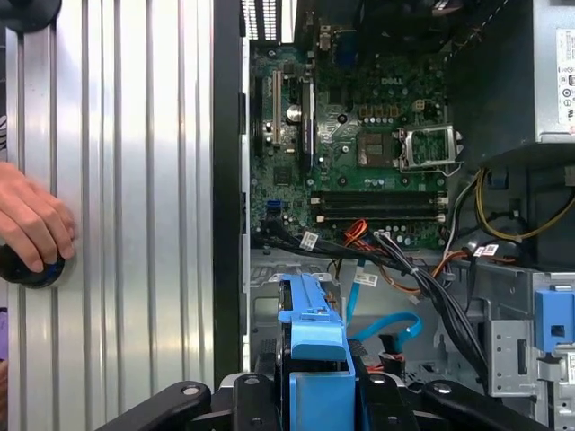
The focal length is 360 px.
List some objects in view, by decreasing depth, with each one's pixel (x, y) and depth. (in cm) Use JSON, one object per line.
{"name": "green motherboard", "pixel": [326, 149], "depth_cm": 42.4}
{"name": "yellow cable", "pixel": [479, 189], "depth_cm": 40.7}
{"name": "black cable bundle", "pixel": [274, 234], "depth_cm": 37.3}
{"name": "black cable bundle", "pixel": [459, 329], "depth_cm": 32.1}
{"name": "blue plastic latch", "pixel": [554, 311], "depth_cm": 27.0}
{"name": "blue plastic latch", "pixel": [317, 333], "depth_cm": 11.8}

